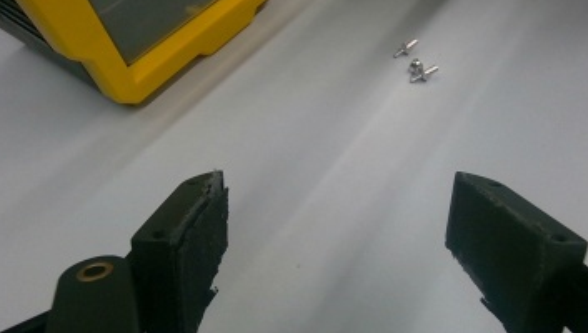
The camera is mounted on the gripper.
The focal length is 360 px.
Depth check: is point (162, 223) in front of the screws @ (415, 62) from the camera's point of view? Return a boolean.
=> true
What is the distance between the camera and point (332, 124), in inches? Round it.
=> ~9 in
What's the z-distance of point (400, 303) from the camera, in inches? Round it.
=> ~7 in
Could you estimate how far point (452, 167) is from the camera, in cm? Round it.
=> ~21 cm
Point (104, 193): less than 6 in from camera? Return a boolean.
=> false
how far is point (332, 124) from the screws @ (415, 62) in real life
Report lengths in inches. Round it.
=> ~3 in
